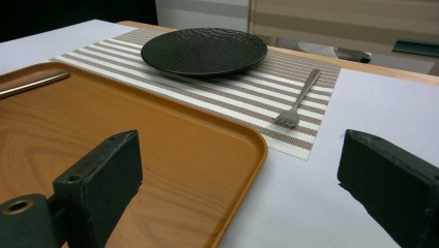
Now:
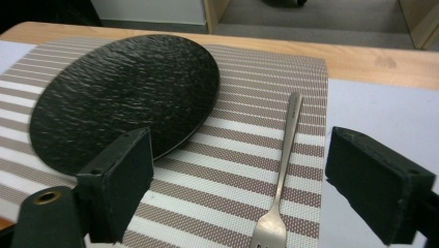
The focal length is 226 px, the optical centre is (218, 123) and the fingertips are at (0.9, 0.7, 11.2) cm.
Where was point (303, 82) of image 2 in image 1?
[323, 67]
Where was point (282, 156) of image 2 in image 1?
[301, 91]
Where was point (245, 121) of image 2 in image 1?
[278, 76]
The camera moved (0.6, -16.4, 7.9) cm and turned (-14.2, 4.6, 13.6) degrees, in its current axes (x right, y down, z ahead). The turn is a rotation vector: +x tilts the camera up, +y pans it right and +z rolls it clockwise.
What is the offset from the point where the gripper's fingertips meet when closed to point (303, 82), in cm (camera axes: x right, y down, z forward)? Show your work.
Match in image 1: (323, 67)
Lens distortion: small
Without the rotation = (323, 67) rotated by (14.2, -4.6, -13.6) degrees = (288, -18)
Disparity in y = -18 - 82 = -100 px
Pixels from centre = -18 - 123 = -141 px
Depth = (focal length * move down - pixels from centre * move ahead) / disparity = (226 * (-16.4) - (-141) * 7.9) / (-100) = (-3706.4 - (-1113.9)) / (-100) = -2592.5 / (-100) = 25.9 cm
Right of the camera = (x - centre x) * depth / focal length = (303 - 218) * 25.9 / 226 = 9.7 cm
Down from the camera = (y - centre y) * depth / focal length = (82 - 123) * 25.9 / 226 = -4.7 cm
From the fingertips = (right, down, depth) - fingertips = (9.7, -4.7, 25.9) - (0.9, 0.7, 11.2) = (8.8, -5.4, 14.7) cm
Between the fingers? no
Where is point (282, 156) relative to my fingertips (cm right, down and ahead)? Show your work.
Match in image 1: (301, 91)
Lens distortion: small
Without the rotation = (301, 91) rotated by (14.2, -4.6, -13.6) degrees = (270, 14)
Disparity in y = 14 - 156 = -142 px
Pixels from centre = 14 - 123 = -109 px
Depth = (focal length * move down - pixels from centre * move ahead) / disparity = (226 * (-16.4) - (-109) * 7.9) / (-142) = (-3706.4 - (-861.1)) / (-142) = -2845.3 / (-142) = 20.0 cm
Right of the camera = (x - centre x) * depth / focal length = (282 - 218) * 20.0 / 226 = 5.7 cm
Down from the camera = (y - centre y) * depth / focal length = (156 - 123) * 20.0 / 226 = 2.9 cm
From the fingertips = (right, down, depth) - fingertips = (5.7, 2.9, 20.0) - (0.9, 0.7, 11.2) = (4.8, 2.2, 8.8) cm
Between the fingers? no
